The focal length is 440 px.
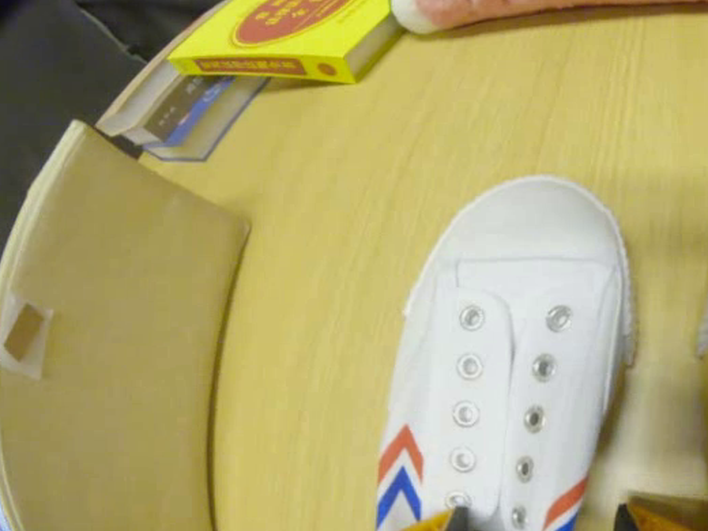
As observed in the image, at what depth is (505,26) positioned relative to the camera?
0.284 m

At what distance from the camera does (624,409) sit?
0.428ft

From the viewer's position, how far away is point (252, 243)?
322mm

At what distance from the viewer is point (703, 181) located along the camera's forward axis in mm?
150

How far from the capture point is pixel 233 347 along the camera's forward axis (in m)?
0.286

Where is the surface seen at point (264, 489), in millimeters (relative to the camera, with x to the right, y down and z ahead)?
(-67, 140, 225)

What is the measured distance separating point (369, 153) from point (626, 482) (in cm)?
26.2

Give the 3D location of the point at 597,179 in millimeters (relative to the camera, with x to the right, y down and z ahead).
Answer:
(112, -51, 184)

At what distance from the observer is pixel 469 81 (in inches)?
10.74

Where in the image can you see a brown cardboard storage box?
(105, 365)

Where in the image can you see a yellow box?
(296, 25)

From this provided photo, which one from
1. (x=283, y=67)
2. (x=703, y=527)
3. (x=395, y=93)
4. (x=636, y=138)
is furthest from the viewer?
(x=283, y=67)

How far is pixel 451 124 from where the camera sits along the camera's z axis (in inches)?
10.22

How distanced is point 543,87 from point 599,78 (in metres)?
0.035

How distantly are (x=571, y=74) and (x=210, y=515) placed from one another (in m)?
0.408

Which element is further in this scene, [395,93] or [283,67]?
[283,67]

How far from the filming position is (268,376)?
0.253m

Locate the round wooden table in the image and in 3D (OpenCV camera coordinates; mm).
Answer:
(650,93), at (150, -121, 190)

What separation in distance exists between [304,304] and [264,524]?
0.153 meters

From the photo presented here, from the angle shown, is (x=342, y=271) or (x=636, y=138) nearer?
(x=636, y=138)
